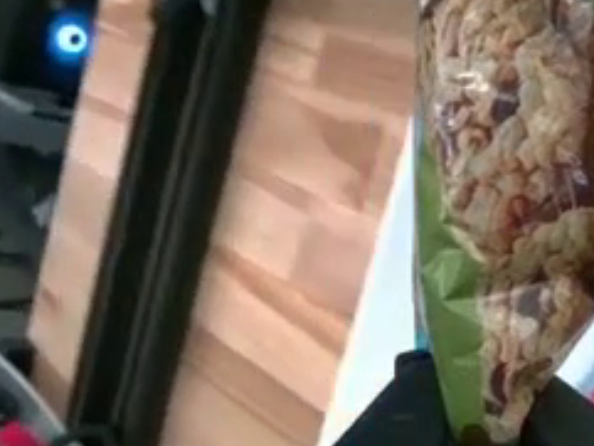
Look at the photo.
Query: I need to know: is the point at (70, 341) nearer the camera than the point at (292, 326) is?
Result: No.
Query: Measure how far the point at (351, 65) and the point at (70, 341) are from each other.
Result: The 3D distance between the point at (351, 65) and the point at (70, 341) comes to 28.3cm.
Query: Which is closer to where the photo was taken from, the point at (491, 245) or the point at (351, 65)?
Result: The nearer to the camera, of the point at (491, 245) and the point at (351, 65), is the point at (491, 245).
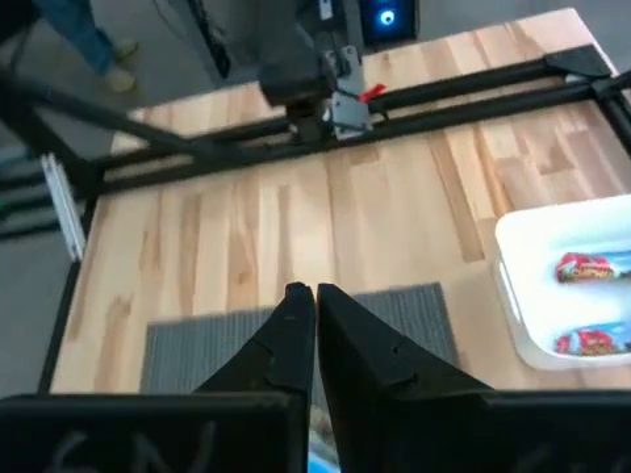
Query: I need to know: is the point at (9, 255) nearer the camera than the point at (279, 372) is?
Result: No.
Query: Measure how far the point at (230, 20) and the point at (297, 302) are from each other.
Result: The 3D distance between the point at (230, 20) and the point at (297, 302) comes to 246.4cm.
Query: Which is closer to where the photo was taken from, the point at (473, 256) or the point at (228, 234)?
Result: The nearer to the camera, of the point at (473, 256) and the point at (228, 234), is the point at (473, 256).
